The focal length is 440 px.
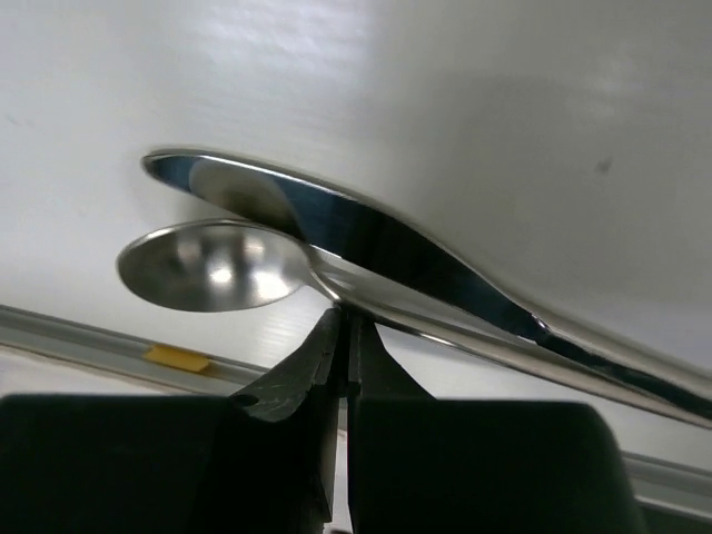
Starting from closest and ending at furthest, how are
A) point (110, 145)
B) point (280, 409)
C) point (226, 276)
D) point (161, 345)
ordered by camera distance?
point (280, 409) → point (110, 145) → point (226, 276) → point (161, 345)

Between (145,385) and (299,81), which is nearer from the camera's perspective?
(299,81)

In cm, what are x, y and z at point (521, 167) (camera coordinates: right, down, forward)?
(3.2, -2.0, 8.9)

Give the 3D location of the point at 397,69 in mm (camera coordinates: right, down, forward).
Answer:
(6, -35, 79)

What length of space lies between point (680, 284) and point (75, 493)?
0.400 feet

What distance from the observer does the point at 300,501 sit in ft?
0.213

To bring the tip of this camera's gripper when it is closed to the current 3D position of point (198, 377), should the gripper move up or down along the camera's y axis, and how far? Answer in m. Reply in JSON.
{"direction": "down", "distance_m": 0.043}

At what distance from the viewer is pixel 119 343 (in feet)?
0.742

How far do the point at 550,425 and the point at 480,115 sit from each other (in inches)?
2.57

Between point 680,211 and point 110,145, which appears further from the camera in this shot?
point 110,145

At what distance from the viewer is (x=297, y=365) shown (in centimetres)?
9.5

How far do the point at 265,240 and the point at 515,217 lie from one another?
6.7 centimetres

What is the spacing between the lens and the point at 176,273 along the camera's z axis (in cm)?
13.3

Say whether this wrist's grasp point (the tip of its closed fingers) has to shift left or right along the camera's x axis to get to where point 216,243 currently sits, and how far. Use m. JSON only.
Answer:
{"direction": "left", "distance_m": 0.037}

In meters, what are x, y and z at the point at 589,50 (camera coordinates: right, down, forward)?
(0.036, -0.034, 0.070)

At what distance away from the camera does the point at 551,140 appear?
3.28 inches

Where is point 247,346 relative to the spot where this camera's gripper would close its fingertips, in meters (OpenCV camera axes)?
(-0.045, 0.016, 0.037)

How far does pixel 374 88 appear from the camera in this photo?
83 millimetres

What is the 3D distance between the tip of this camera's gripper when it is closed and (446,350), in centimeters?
3.6

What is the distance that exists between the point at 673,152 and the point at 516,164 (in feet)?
0.091

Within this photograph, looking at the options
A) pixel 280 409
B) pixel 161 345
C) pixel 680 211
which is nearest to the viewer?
pixel 280 409

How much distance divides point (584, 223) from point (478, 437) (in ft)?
0.263

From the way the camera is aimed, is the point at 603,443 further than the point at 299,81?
No

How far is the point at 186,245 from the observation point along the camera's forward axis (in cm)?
12.6

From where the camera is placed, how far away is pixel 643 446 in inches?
6.96

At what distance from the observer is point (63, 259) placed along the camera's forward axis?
0.163 meters

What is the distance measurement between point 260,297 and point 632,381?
0.400 feet
